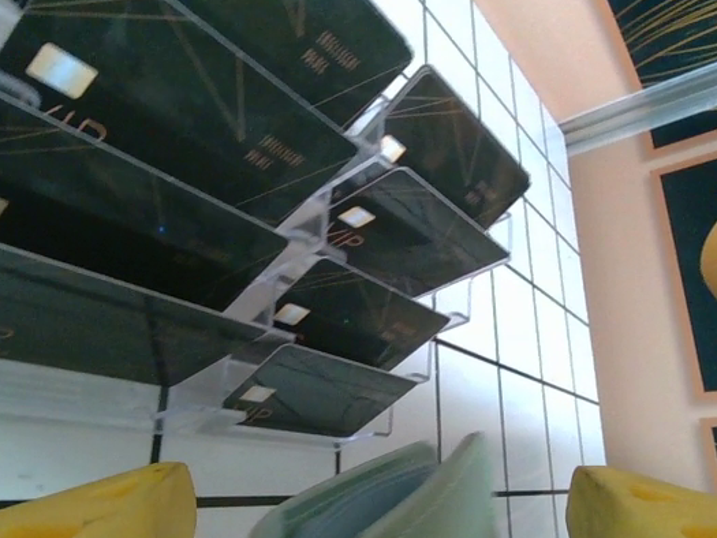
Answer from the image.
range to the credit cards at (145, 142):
5.5in.
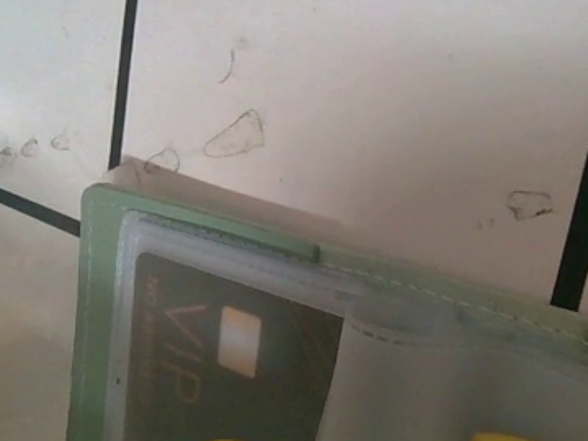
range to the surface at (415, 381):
3.5in.
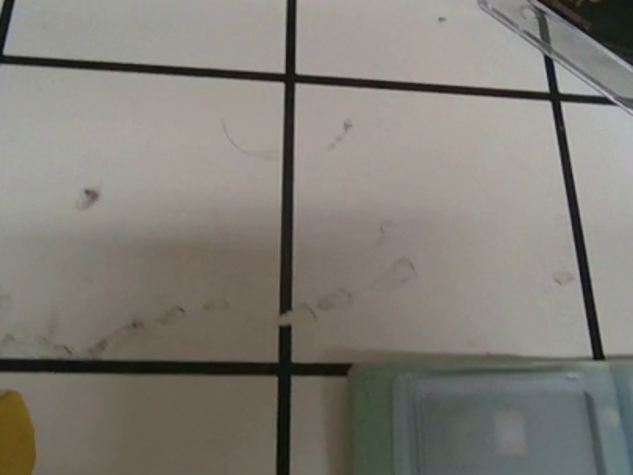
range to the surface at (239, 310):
7.4in.
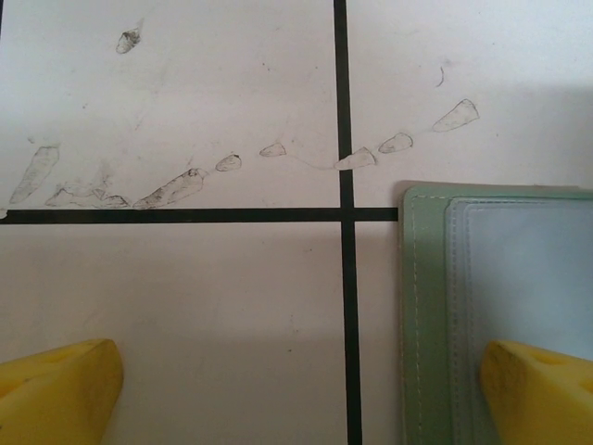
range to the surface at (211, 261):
3.9in.
